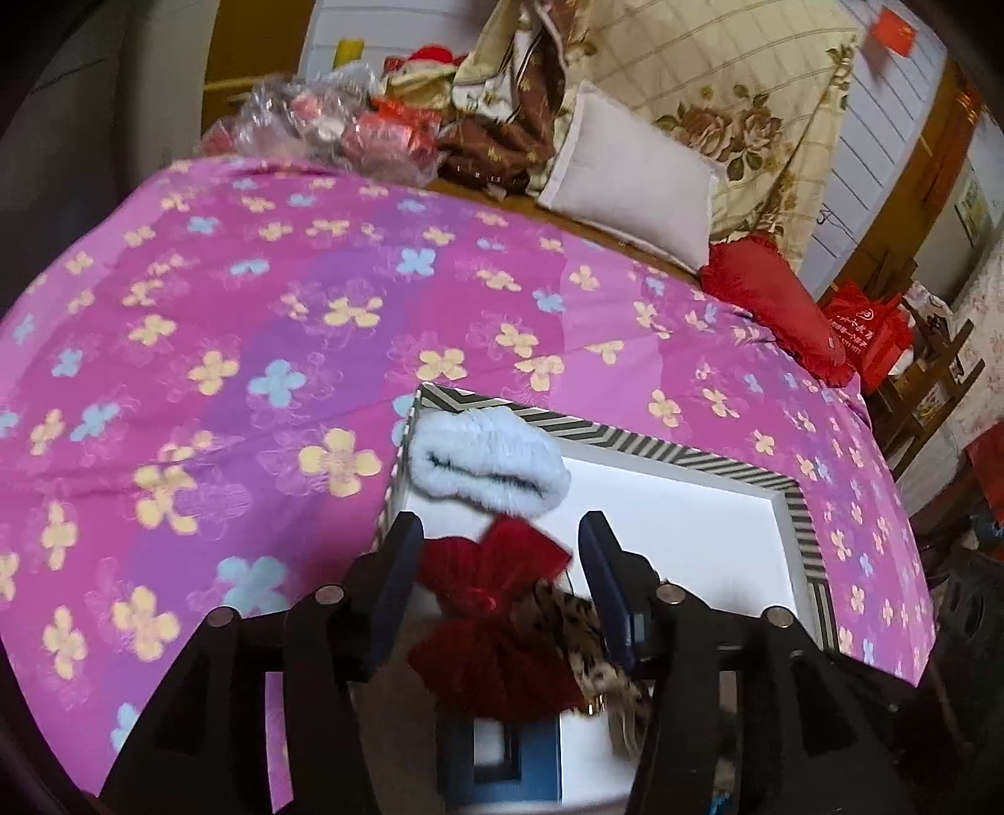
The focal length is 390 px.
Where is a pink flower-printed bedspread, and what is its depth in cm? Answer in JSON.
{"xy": [211, 375], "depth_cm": 20.5}
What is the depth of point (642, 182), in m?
0.658
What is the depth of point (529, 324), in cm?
34.0
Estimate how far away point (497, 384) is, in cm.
27.5
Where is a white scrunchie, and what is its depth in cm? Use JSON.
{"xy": [486, 456], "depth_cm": 18.2}
